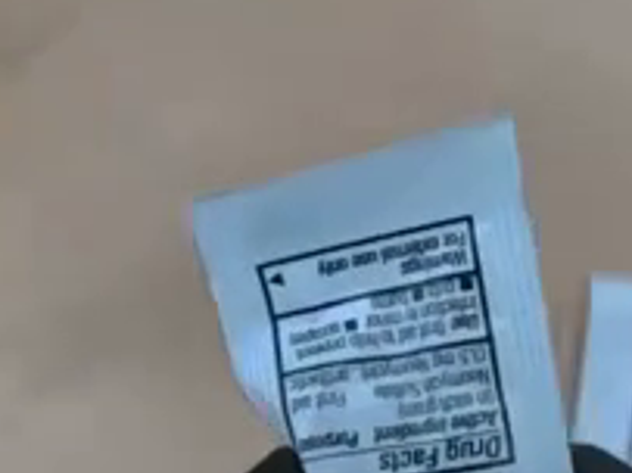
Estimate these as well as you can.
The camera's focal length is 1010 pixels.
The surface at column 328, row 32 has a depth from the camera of 13cm.
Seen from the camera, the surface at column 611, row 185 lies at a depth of 13cm.
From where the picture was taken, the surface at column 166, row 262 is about 14cm away.
